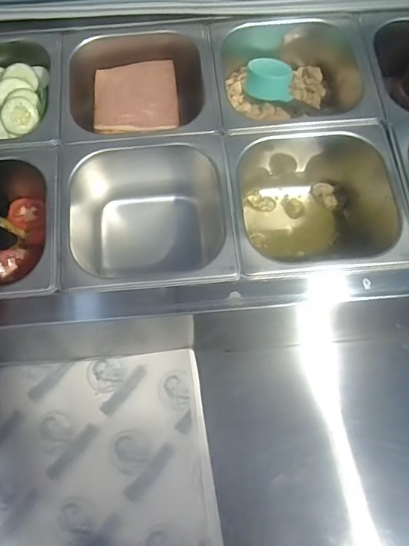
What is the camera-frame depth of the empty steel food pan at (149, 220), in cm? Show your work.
Opposite edges: (60, 212), (231, 212)
Real span across the line of sight: about 18.8 cm
Span in the image = 231 - 60 = 171 px
Focal length: about 470 px
Distance from the camera = focal length * real span / span in the image = 470 * 18.8 / 171 = 51.7 cm
